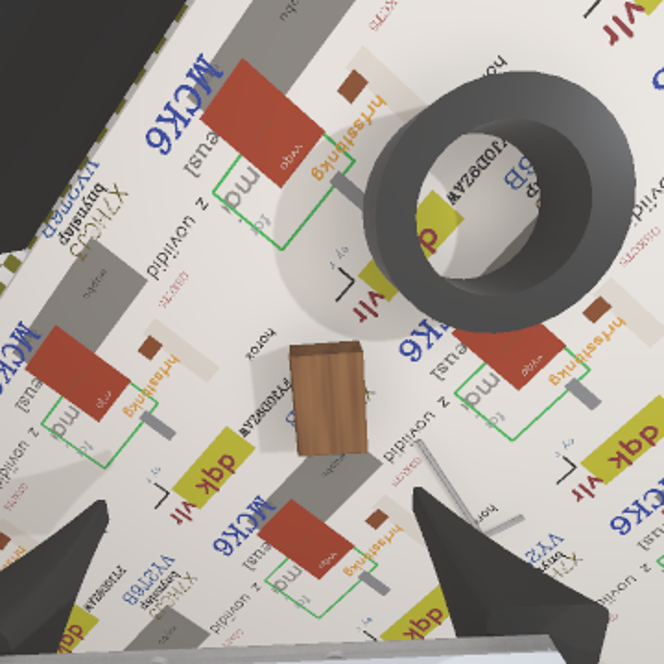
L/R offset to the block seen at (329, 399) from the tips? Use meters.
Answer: 0.034 m right
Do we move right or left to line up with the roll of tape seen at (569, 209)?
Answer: Right
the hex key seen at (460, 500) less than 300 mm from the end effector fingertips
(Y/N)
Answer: Y
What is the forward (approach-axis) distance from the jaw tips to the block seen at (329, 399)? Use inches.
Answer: 4.4 in
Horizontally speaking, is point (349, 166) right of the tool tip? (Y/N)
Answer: Y
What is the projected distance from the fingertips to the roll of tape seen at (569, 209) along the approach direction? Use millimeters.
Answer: 106 mm
